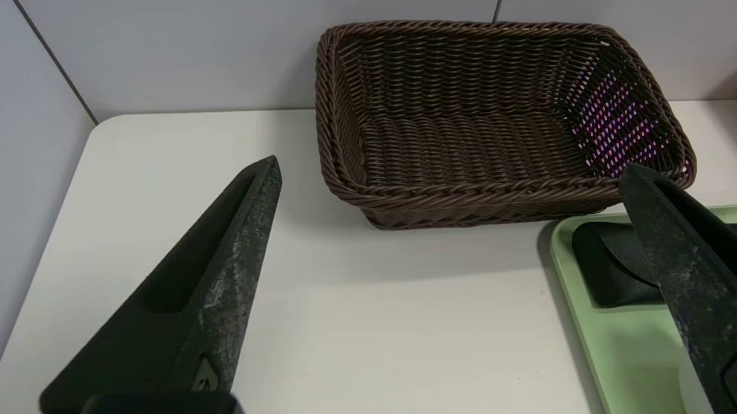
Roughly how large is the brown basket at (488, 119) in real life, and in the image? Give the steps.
True span ≈ 29.9 cm
Edges: (317, 127), (672, 115)
Apparent span = √((672 − 317)² + (127 − 115)²) = 355 px
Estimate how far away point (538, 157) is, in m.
0.469
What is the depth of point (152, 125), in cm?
46.8
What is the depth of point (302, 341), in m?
0.349
